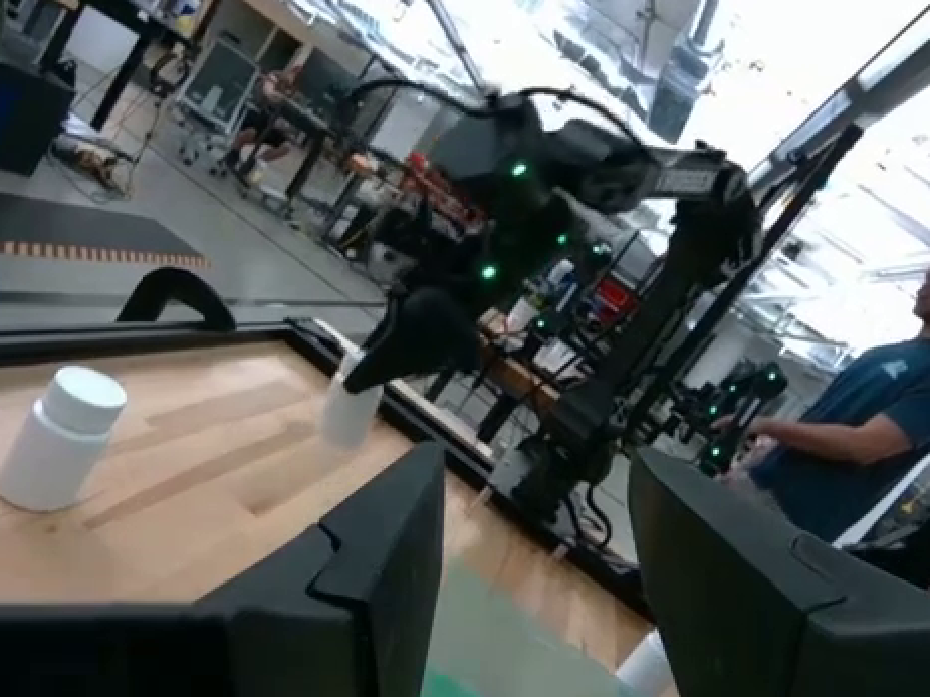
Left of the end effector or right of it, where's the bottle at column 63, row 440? left
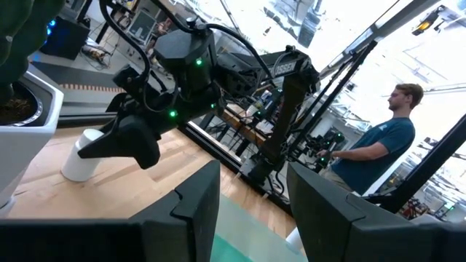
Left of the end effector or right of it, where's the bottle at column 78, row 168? left
